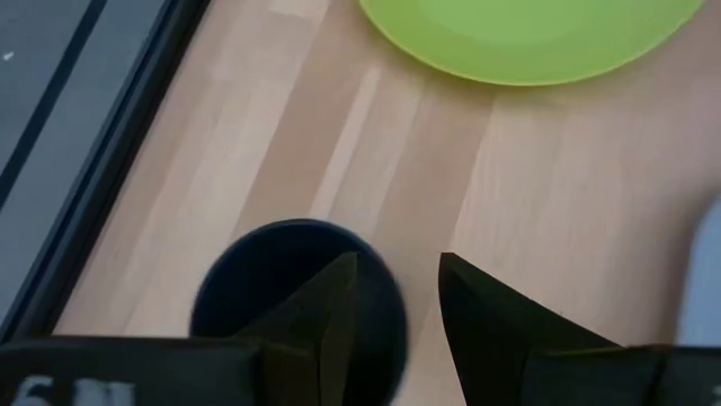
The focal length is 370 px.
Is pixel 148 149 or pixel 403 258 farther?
pixel 148 149

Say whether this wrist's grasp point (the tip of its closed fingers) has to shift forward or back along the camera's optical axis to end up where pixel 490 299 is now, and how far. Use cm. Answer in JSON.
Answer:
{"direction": "back", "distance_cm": 3.5}

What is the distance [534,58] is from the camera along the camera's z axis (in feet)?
0.832

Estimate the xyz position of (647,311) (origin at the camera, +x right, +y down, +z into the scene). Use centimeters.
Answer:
(17.0, 6.3, 21.6)

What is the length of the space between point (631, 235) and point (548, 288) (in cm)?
6.3

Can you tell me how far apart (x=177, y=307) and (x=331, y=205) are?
0.127 metres

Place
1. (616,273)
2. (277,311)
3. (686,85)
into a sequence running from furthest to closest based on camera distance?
(686,85) > (616,273) > (277,311)

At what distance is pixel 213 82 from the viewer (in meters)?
0.292

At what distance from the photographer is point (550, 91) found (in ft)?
0.845

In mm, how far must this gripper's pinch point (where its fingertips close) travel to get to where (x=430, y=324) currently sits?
135

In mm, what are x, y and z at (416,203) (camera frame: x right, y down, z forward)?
(36, -2, 249)

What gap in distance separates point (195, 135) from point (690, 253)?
0.346m

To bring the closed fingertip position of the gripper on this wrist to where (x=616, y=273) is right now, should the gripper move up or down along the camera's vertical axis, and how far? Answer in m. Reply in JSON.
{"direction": "down", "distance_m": 0.022}

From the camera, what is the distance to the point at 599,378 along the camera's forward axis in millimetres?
42

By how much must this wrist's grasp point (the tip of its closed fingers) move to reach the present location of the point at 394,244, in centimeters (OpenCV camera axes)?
(1.1, 0.6, 13.5)

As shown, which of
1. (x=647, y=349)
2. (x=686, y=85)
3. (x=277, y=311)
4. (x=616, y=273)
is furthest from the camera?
(x=686, y=85)

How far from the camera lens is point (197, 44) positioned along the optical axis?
303 millimetres

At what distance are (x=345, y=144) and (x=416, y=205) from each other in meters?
0.068

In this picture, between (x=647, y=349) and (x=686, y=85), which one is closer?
(x=647, y=349)

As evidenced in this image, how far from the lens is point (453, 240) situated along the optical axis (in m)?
0.240

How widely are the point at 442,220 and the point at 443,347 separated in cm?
8.0

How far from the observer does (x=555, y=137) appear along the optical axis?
24.9 centimetres

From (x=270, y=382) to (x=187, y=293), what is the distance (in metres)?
0.242

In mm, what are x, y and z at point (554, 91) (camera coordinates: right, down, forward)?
(136, -81, 257)

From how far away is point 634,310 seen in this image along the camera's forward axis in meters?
0.217

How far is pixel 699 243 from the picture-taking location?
0.203 m

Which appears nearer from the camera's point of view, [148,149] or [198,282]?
[198,282]
